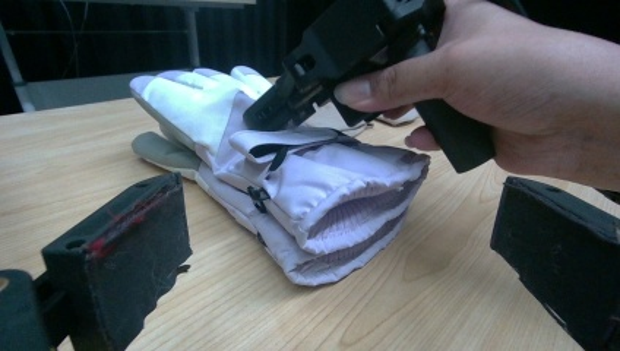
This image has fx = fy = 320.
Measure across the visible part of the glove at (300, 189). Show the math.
True size ≈ 21.0 cm
Endpoints: (151, 115), (394, 236)
Size in pixels = √((394 − 151)² + (236 − 115)²) = 271 px
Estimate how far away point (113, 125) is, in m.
0.382
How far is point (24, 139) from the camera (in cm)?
32.9
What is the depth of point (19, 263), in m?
0.182
